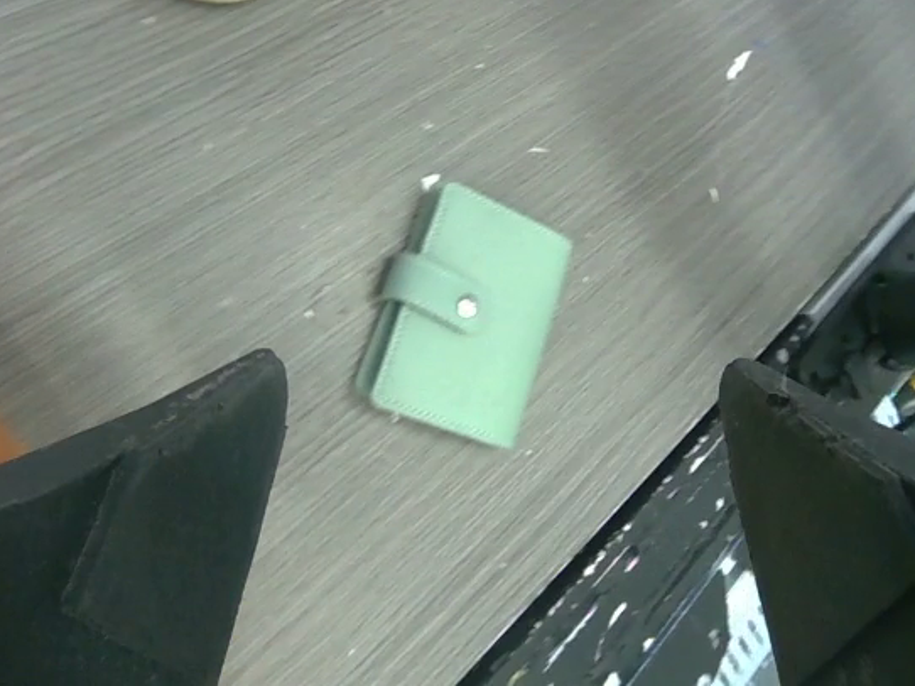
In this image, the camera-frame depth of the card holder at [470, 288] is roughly 12.6 in.
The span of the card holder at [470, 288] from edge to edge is 3.2 in.
